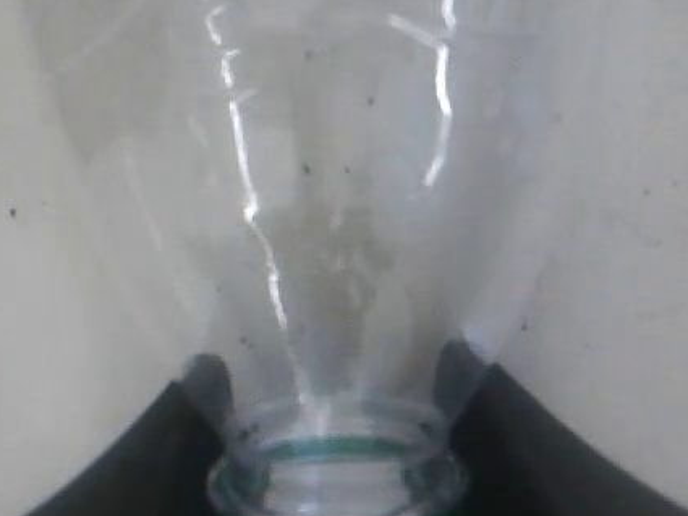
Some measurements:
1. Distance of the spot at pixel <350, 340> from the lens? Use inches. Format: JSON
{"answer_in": 4.7}
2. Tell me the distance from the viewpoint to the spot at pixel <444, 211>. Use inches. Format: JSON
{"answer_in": 4.6}
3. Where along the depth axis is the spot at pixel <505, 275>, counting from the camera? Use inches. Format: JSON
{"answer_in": 4.6}
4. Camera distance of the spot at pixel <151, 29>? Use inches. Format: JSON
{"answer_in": 4.7}
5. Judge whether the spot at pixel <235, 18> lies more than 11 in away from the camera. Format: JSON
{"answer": false}
